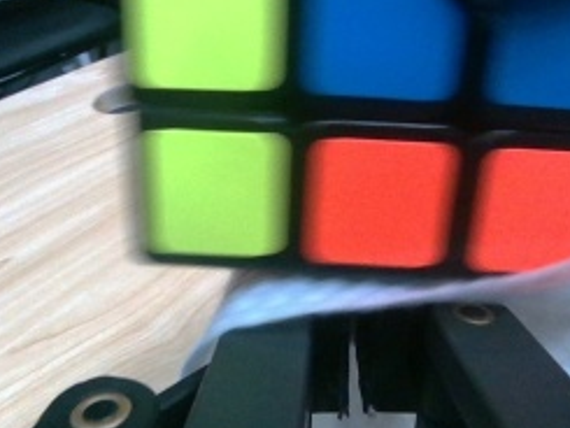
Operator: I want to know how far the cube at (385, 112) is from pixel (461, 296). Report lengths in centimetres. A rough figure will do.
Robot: 5 cm
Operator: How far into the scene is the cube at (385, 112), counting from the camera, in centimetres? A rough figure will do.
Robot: 5 cm
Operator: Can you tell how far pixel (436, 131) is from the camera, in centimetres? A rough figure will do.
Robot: 5 cm
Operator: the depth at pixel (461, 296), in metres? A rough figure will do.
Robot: 0.09 m
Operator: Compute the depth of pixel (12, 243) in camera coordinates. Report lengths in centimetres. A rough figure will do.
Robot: 27 cm
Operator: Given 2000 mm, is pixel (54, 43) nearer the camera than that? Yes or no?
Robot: Yes
